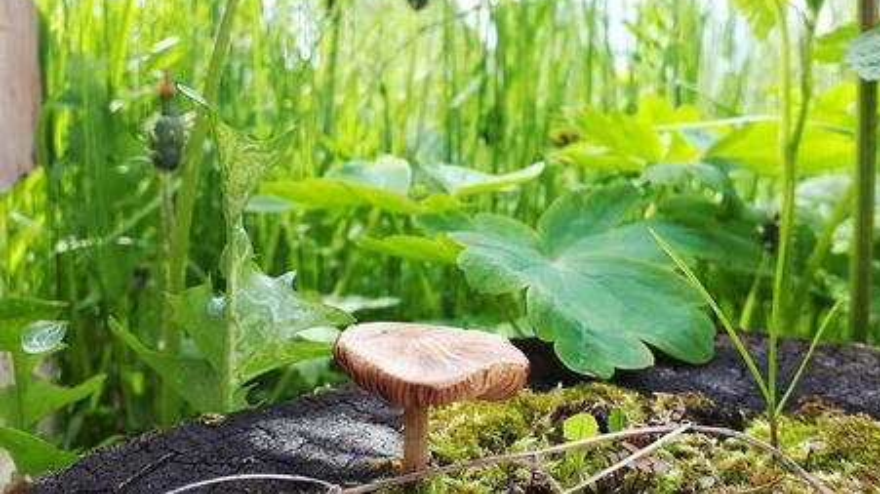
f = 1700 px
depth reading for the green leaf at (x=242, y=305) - 40.2 cm
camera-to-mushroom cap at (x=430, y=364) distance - 32.9 cm
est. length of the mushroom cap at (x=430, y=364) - 3.7 cm
